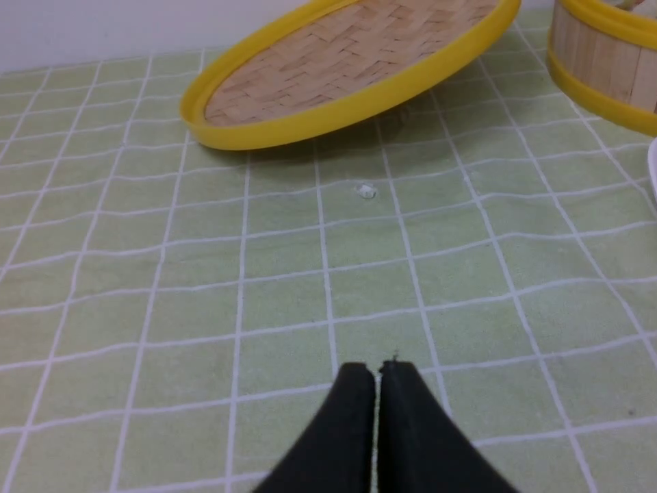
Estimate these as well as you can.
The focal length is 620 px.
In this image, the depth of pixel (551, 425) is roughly 10.1 inches.
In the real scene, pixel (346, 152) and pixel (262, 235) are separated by 3.9 inches, point to point.
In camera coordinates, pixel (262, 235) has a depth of 14.9 inches.
